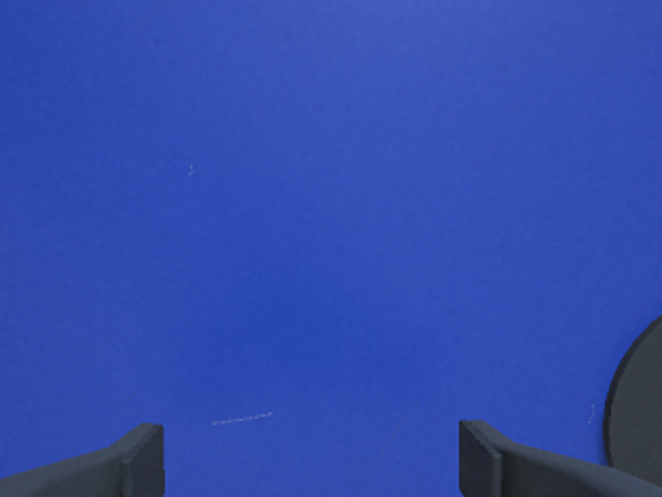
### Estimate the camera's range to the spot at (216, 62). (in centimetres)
17.9

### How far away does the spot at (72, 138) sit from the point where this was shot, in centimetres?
17.5

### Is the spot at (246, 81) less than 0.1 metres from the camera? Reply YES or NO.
NO

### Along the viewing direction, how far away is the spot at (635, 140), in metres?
0.188

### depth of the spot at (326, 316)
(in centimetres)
18.0

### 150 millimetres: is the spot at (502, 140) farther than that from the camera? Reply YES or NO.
YES

